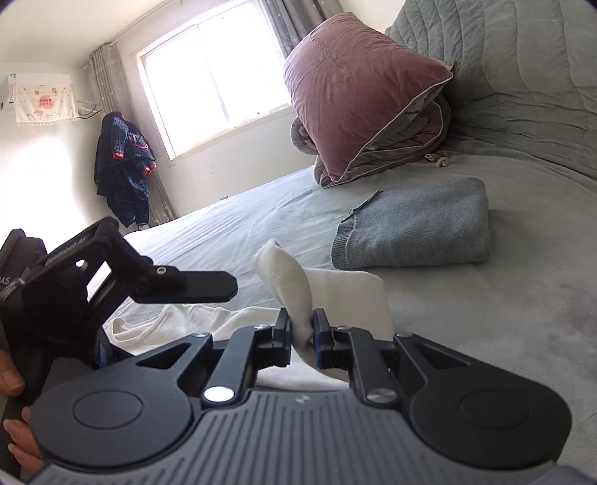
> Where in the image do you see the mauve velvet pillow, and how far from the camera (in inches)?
(358, 97), 22 inches
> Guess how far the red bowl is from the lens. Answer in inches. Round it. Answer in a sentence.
I'd need a view that shows the red bowl, and this one doesn't.
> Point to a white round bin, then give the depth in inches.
I don't see any white round bin in this image.
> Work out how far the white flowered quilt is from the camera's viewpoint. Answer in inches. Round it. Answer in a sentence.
I don't see a white flowered quilt.
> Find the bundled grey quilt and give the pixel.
(418, 127)
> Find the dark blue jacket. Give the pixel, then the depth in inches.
(125, 168), 84 inches
